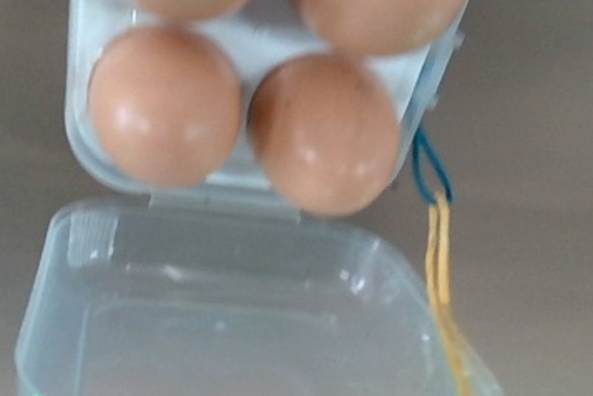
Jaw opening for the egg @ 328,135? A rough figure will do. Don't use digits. four centimetres
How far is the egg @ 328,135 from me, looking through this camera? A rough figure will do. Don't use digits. eighteen centimetres
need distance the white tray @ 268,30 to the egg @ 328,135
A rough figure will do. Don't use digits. three centimetres
